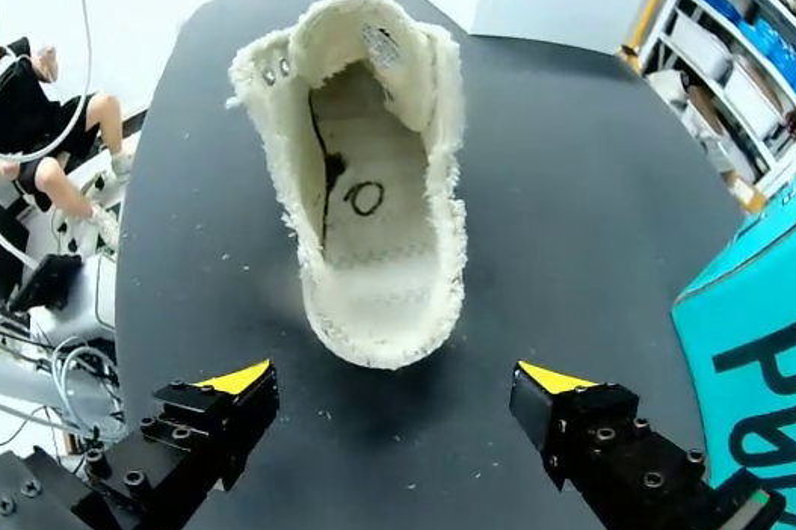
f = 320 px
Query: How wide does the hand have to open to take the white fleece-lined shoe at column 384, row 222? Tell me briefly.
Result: The width of the white fleece-lined shoe at column 384, row 222 is 0.072 m.
